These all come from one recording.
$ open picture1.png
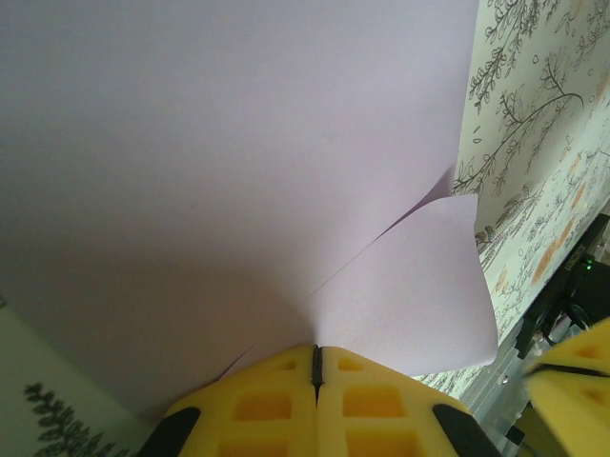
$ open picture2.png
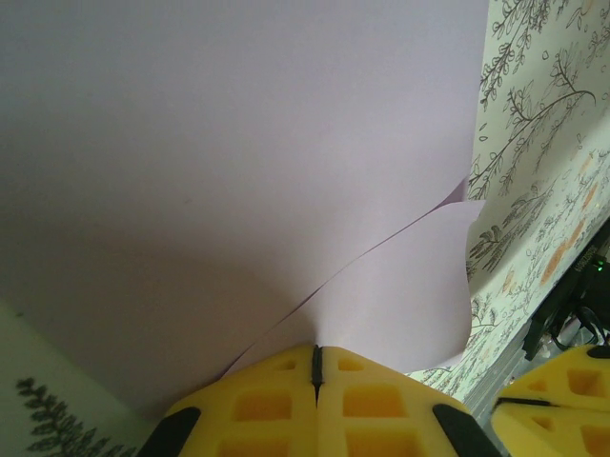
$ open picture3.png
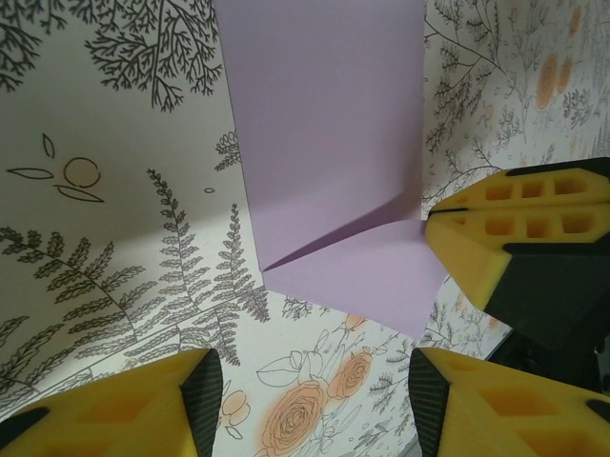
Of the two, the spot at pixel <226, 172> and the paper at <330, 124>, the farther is the paper at <330, 124>.
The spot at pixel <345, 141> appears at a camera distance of 14.4 centimetres.
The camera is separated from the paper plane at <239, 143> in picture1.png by 5.6 centimetres.
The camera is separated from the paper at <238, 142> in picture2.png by 5.6 centimetres.
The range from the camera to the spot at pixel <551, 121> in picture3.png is 30.8 centimetres.
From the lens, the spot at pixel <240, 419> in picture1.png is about 6.7 centimetres away.
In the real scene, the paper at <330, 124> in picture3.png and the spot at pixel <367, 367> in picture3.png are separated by 13.7 centimetres, point to point.
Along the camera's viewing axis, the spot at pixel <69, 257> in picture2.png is 4.6 centimetres out.
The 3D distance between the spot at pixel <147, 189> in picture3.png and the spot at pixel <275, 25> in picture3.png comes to 6.2 centimetres.
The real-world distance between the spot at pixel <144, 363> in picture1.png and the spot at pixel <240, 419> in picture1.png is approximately 2.1 centimetres.
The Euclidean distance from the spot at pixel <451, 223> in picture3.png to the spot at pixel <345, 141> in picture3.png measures 5.4 centimetres.
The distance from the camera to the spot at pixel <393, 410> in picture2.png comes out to 6.9 centimetres.
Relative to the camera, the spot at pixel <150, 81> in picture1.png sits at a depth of 4.4 centimetres.
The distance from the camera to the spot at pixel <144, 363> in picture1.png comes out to 6.0 centimetres.
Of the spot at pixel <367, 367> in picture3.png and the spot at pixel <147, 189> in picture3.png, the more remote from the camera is the spot at pixel <367, 367> in picture3.png.
